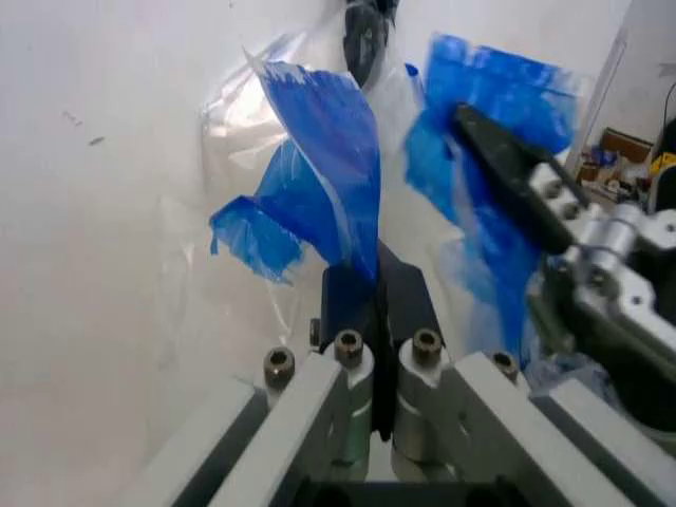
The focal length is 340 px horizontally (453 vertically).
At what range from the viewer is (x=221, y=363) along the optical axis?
39.9 cm

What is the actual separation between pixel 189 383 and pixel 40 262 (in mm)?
188

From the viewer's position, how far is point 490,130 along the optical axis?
0.468 ft

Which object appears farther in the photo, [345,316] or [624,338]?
[624,338]

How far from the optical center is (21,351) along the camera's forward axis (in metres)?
0.329

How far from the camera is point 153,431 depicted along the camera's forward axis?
436 mm

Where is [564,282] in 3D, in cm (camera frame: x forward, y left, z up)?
(15.0, -10.1, -0.8)

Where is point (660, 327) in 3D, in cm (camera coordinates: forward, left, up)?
(12.8, -12.2, -2.0)

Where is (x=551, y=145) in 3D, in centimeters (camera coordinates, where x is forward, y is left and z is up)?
(14.7, -9.4, 3.7)

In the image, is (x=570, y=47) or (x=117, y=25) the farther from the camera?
(x=570, y=47)

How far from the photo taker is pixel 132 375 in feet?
1.289

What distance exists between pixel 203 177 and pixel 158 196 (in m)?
0.044

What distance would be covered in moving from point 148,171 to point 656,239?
1.185 ft

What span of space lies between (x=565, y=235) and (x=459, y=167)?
1.87 inches

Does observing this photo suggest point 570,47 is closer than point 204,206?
No

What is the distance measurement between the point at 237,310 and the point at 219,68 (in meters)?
0.185

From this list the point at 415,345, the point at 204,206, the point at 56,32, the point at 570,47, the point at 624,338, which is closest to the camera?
the point at 415,345

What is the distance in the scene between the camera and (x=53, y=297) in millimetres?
324

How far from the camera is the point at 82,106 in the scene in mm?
281

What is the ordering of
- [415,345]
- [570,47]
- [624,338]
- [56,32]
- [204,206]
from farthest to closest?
[570,47]
[204,206]
[56,32]
[624,338]
[415,345]

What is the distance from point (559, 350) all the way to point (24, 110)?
385mm

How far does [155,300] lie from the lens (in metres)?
0.371

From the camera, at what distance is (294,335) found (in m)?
0.367
